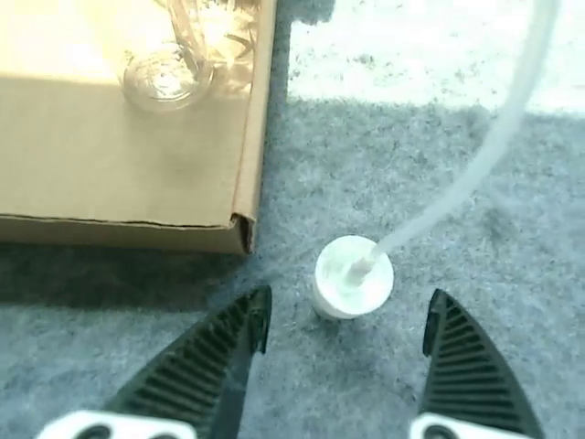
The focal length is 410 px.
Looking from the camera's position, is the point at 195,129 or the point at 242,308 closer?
the point at 242,308

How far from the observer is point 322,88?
191 mm

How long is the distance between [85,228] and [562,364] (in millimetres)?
173

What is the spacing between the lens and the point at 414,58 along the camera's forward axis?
0.650 ft

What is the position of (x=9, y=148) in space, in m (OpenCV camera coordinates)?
(-0.123, -0.030, 0.173)

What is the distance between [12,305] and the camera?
151 millimetres

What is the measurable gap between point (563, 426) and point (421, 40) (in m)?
0.17

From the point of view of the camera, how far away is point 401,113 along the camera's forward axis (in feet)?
0.61

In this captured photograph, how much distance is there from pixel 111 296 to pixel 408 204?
122 mm

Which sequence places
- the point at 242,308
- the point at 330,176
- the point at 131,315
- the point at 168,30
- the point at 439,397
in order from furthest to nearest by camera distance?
the point at 168,30 > the point at 330,176 > the point at 131,315 > the point at 242,308 > the point at 439,397

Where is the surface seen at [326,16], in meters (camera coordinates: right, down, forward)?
(0.012, -0.101, 0.206)

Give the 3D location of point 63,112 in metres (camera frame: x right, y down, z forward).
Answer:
(-0.104, -0.047, 0.180)

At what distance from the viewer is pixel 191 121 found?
18.1cm

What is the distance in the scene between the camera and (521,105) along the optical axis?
0.625 ft

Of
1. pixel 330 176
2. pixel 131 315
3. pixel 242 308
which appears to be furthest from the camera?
pixel 330 176

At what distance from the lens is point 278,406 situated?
0.469 feet

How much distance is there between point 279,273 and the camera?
0.16m

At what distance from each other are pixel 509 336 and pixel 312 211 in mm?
88

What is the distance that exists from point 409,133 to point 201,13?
0.380ft

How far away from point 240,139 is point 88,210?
68 mm

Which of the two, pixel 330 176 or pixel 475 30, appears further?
pixel 475 30

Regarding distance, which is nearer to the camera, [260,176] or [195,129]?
[260,176]

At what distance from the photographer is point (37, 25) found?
7.70 inches
